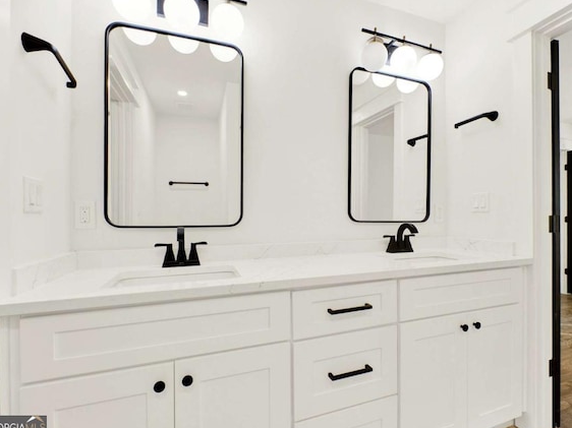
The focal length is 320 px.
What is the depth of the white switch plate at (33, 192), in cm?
105.2
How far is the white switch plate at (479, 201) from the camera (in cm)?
189.0
